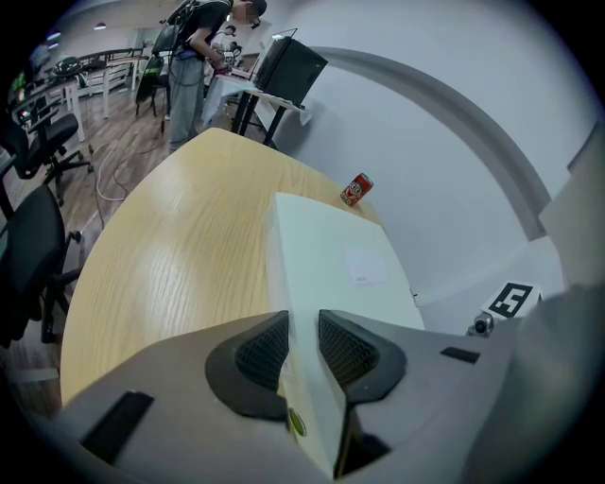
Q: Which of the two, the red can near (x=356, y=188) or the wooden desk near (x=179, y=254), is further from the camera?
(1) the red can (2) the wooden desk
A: 1
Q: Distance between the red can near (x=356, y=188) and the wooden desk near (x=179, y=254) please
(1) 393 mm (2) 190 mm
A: 1
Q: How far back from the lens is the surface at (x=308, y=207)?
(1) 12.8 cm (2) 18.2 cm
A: 2
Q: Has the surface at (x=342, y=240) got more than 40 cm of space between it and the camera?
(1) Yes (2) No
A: 2
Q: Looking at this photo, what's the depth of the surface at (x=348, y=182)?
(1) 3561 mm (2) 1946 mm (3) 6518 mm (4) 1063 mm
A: 4
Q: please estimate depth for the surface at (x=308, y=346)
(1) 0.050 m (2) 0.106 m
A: 2
